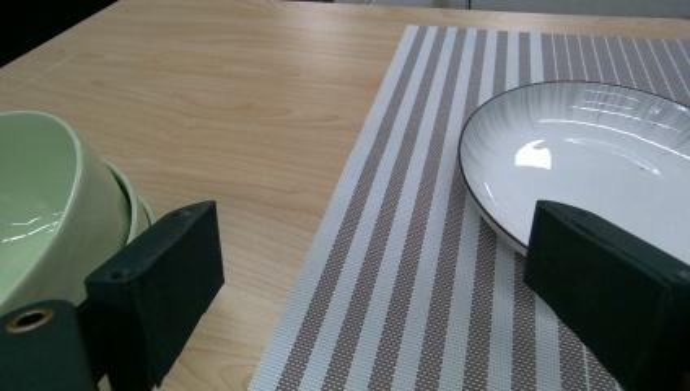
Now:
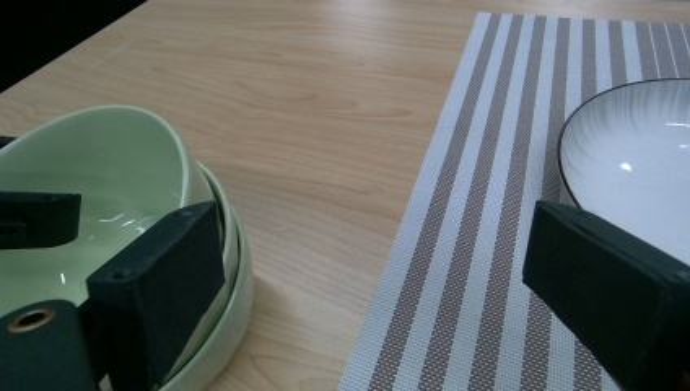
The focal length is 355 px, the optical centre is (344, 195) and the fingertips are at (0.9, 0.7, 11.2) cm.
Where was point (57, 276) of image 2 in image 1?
out of view
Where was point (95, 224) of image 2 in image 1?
[8, 227]
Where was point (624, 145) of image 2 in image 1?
[522, 139]
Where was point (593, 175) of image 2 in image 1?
[493, 166]
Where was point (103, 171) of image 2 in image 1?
[17, 177]
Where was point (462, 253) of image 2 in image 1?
[376, 246]
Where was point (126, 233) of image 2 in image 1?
[41, 236]
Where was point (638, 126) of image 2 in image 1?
[533, 122]
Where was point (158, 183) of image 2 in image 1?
[61, 186]
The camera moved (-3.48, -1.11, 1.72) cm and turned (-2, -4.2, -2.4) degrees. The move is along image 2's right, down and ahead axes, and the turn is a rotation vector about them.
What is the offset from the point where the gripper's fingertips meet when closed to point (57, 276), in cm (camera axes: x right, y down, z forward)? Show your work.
Same point in image 1: out of view, so can't triangulate
Estimated depth ≈ 17.9 cm
Right of the camera = (x − centre x) × depth / focal length = (57 − 344) × 17.9 / 355 = -14.5 cm
Down from the camera = (y − centre y) × depth / focal length = (276 − 195) × 17.9 / 355 = 4.1 cm
Offset = (right, down, depth) − fingertips = (-14.5, 4.1, 17.9) − (0.9, 0.7, 11.2) = (-15.4, 3.4, 6.7) cm
Between the fingers? no
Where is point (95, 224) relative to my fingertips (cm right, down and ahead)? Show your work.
Same point in image 1: (8, 227)
Lens distortion: small
Corrected for the turn = (8, 227) rotated by (2, 4.2, 2.4) degrees = (54, 200)
Parallax in x = 54 − 95 = -41 px
Pixels from centre = 54 − 344 = -290 px
Depth = (focal length × move right − pixels from centre × move ahead) / parallax = (355 × (-3.48) − (-290) × 1.72) / (-41) = (-1235.4 − (-498.8)) / (-41) = -736.6 / (-41) = 18.0 cm
Right of the camera = (x − centre x) × depth / focal length = (95 − 344) × 18.0 / 355 = -12.6 cm
Down from the camera = (y − centre y) × depth / focal length = (224 − 195) × 18.0 / 355 = 1.5 cm
Offset = (right, down, depth) − fingertips = (-12.6, 1.5, 18.0) − (0.9, 0.7, 11.2) = (-13.5, 0.8, 6.8) cm
Between the fingers? no
